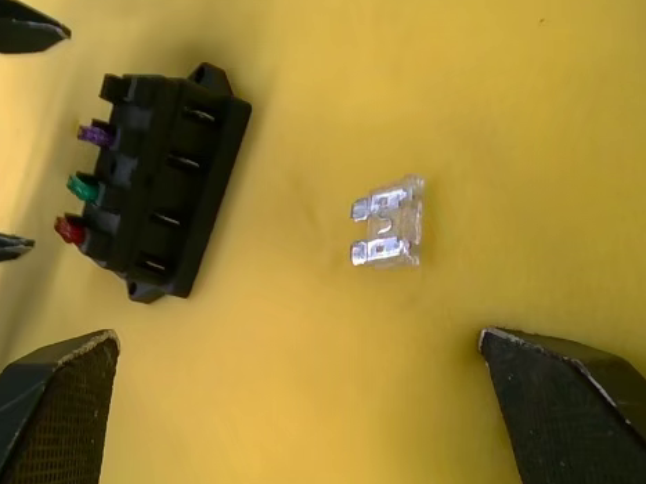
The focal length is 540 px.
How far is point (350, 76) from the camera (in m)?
0.133
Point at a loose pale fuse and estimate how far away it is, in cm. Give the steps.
Pixel: (388, 224)
Edges: (388, 187), (388, 267)
Size in the image = 267 - 187 = 80 px
Actual size ≈ 1.8 cm
Distance = focal length × actual size / size in the image = 540 × 1.8 / 80 = 12.2 cm
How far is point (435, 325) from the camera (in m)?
0.107
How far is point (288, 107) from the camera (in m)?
0.152
